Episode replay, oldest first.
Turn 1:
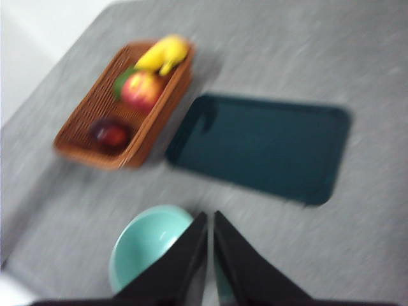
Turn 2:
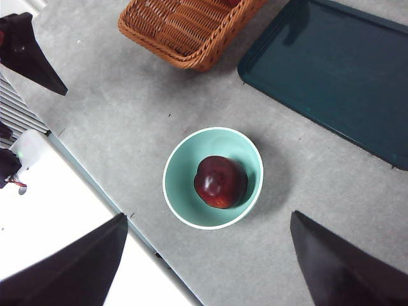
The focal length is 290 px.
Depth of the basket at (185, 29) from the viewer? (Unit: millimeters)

478

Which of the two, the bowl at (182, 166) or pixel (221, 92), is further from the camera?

pixel (221, 92)

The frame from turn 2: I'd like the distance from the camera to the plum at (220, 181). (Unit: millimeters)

315

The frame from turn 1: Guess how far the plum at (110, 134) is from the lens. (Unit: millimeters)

500

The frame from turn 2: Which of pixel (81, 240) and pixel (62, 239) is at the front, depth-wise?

pixel (81, 240)

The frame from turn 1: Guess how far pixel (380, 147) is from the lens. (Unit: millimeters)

373

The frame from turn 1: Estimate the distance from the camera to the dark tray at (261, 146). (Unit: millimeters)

433

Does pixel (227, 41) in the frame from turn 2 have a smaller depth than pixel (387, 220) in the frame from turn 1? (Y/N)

N.

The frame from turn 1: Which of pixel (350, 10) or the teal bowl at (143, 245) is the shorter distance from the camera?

teal bowl at (143, 245)

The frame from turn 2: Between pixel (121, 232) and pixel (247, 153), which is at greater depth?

pixel (247, 153)

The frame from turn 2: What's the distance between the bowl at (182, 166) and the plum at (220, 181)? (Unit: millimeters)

65

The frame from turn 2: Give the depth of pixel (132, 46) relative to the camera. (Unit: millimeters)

522

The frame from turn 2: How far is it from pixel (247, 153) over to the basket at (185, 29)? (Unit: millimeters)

260

